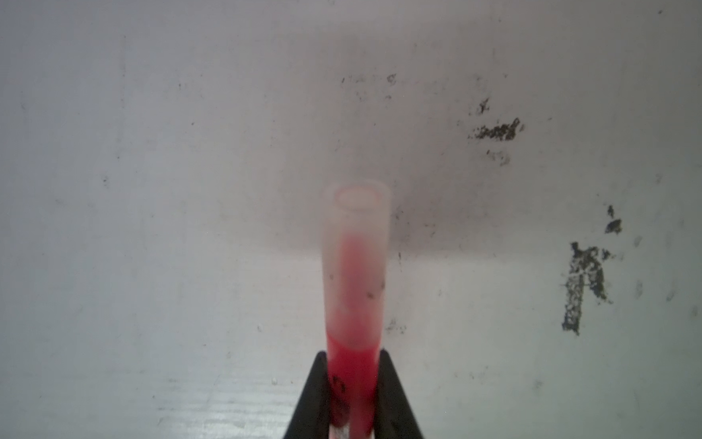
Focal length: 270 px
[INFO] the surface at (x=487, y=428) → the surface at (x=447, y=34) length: 20.3 cm
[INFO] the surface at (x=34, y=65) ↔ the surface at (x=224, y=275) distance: 14.4 cm
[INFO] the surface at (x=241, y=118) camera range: 14.2 cm
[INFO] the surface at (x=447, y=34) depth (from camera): 14.2 cm
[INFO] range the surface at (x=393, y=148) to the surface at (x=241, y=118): 8.3 cm
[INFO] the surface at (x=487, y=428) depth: 15.0 cm
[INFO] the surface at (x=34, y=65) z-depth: 14.0 cm
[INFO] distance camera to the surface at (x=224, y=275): 14.5 cm
